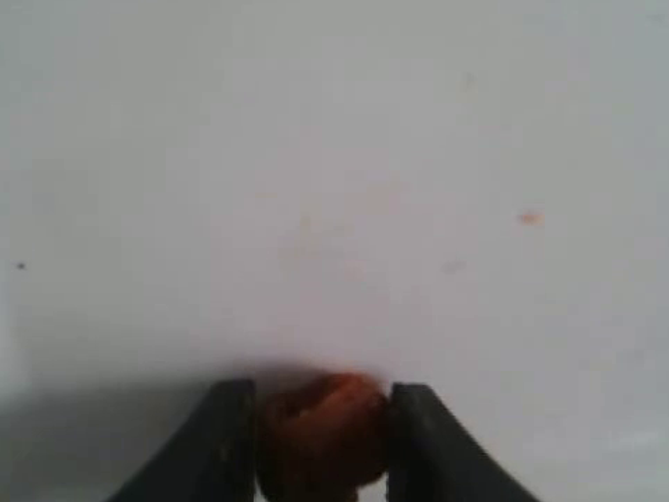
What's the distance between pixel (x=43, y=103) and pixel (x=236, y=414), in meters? I'd say 0.052 m.
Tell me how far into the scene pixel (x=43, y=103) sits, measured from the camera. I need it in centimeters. Looks like 9.5 cm.
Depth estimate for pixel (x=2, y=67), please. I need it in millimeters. 92 mm.
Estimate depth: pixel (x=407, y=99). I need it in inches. Depth: 4.0 in.
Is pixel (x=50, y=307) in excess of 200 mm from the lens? No.
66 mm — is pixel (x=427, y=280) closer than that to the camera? No.
